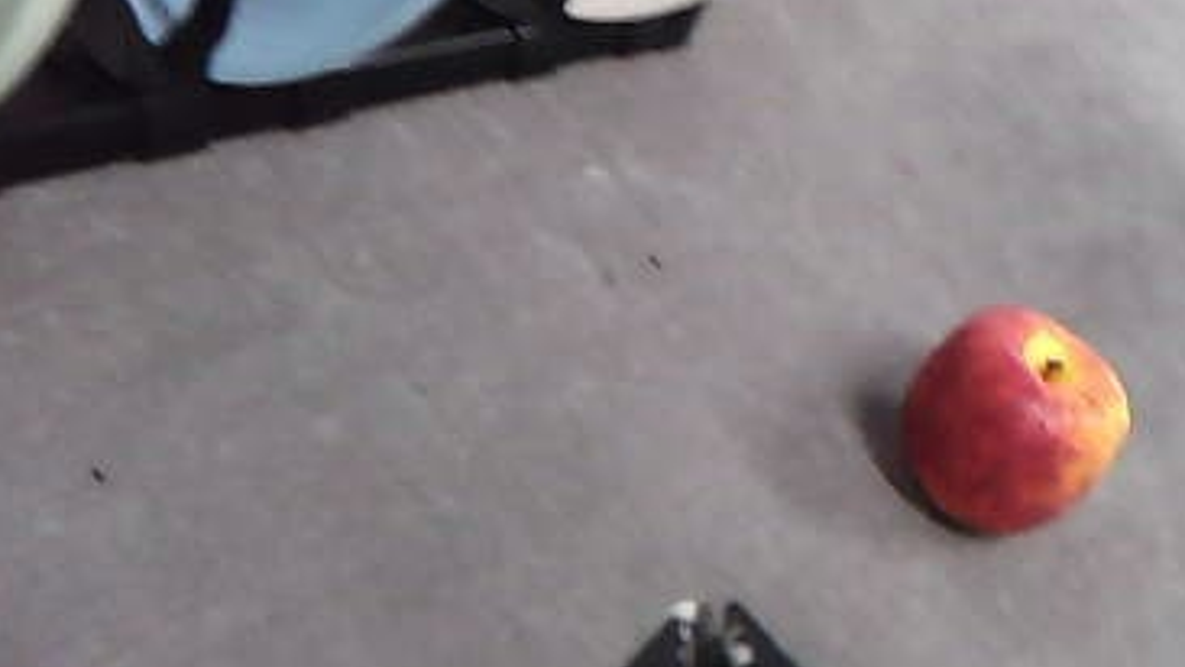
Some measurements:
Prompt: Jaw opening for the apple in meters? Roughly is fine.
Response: 0.07 m

